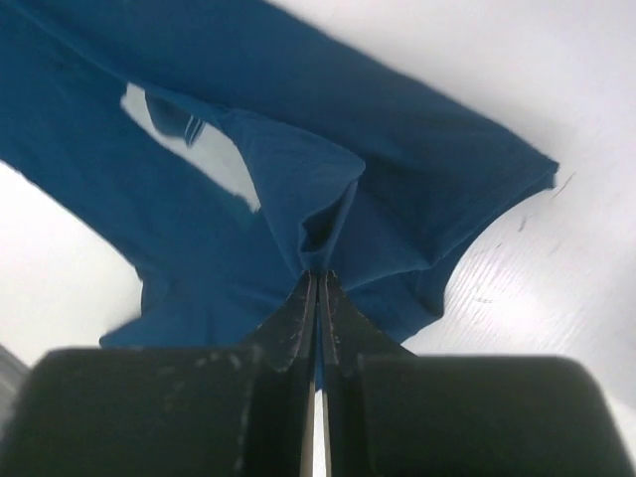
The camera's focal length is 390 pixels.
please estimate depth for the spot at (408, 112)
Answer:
12.4 in.
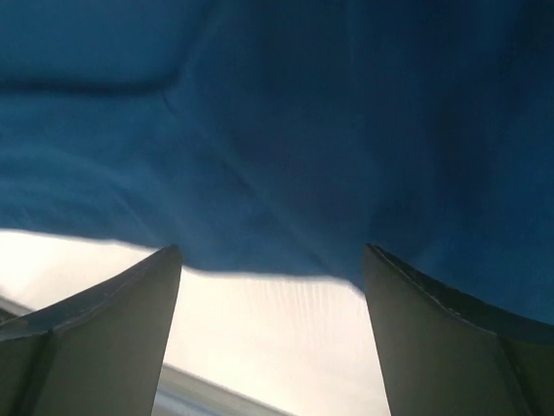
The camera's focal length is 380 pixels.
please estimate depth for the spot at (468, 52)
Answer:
4.5 in.
